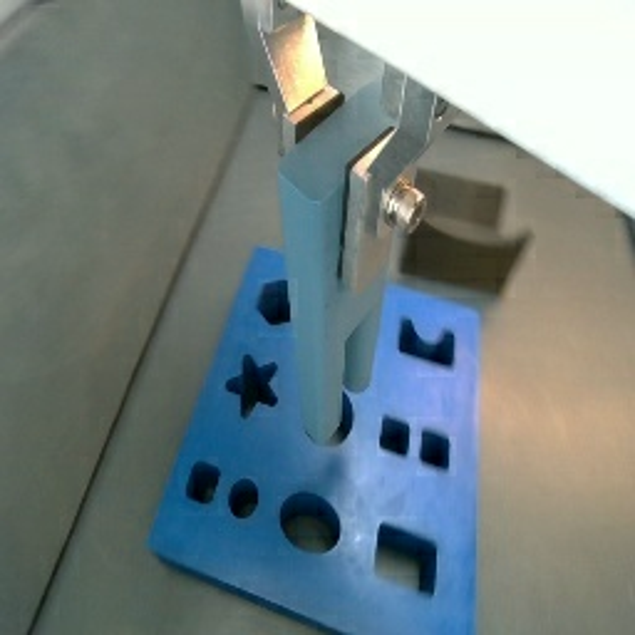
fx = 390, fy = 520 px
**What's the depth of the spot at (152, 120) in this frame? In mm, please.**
447 mm.

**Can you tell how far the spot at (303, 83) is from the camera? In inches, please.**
4.9 in.

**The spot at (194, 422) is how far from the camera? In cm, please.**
31.4 cm.

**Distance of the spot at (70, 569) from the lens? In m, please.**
0.310 m.

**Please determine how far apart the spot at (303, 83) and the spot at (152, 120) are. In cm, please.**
38.8 cm.

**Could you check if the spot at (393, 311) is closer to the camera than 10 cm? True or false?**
False.

